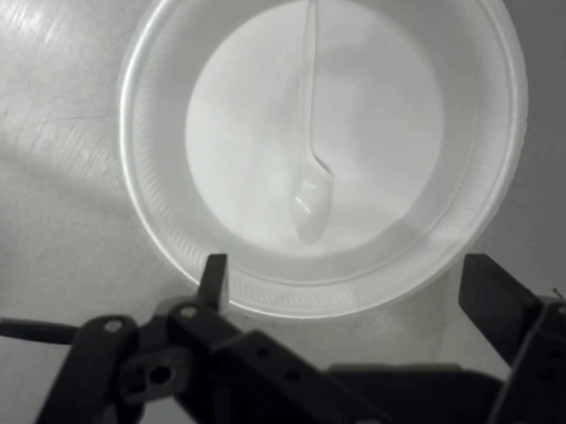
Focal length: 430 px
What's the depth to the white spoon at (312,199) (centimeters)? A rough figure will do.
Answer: 27 cm.
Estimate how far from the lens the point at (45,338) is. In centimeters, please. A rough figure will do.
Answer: It's about 28 cm away.
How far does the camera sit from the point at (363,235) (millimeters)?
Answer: Roughly 282 mm from the viewpoint.
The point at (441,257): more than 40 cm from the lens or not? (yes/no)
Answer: no
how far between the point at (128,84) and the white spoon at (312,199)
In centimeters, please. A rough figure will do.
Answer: The distance is about 12 cm.
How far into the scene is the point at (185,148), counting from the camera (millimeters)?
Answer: The depth is 249 mm.
